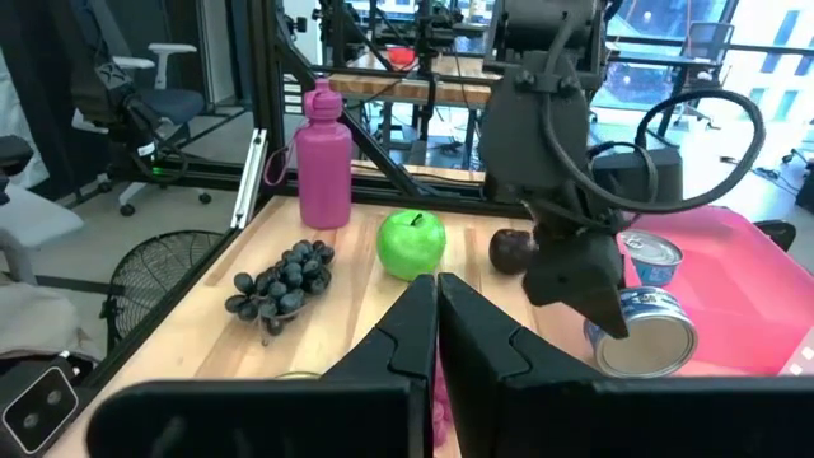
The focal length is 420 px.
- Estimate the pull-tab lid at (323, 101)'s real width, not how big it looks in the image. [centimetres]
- Just about 4.3 cm.
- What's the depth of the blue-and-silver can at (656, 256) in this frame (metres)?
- I'd estimate 0.504 m.
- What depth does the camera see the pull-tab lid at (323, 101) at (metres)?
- Looks like 0.509 m.
